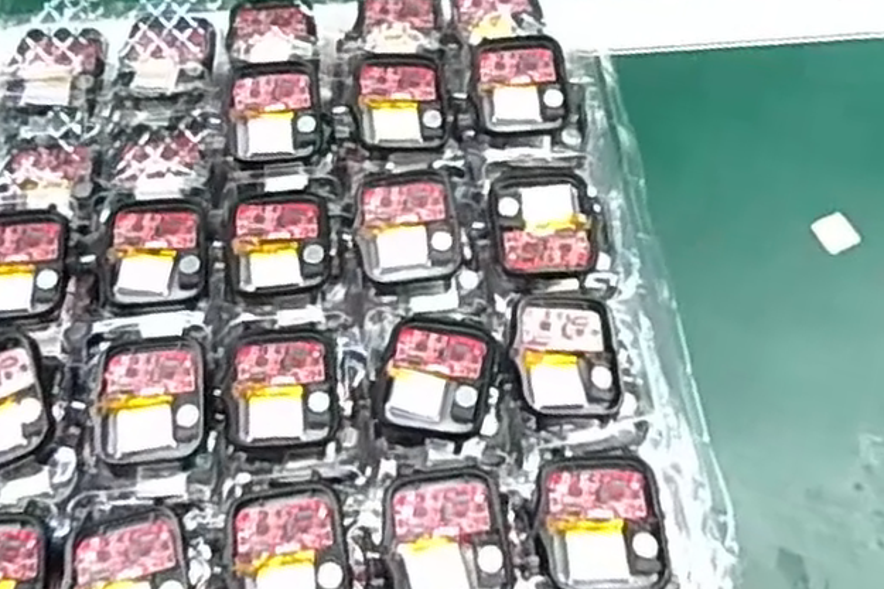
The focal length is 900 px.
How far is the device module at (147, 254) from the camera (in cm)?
33.7
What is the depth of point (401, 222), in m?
0.335
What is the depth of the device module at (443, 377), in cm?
31.3
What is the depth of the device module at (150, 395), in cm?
30.9
